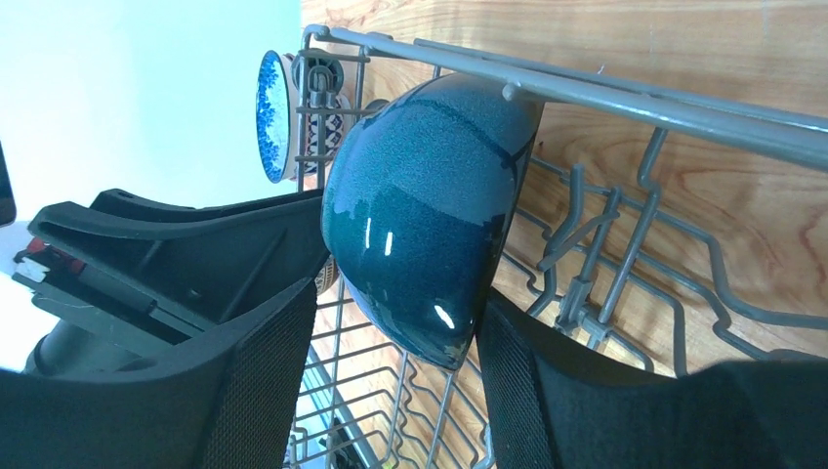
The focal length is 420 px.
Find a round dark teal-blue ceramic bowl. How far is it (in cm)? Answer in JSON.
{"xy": [433, 158], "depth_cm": 12.3}
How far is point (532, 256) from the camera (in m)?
0.224
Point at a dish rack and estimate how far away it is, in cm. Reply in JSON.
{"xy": [780, 134], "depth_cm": 6.0}
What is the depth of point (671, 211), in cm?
16.0
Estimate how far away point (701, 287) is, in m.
0.153
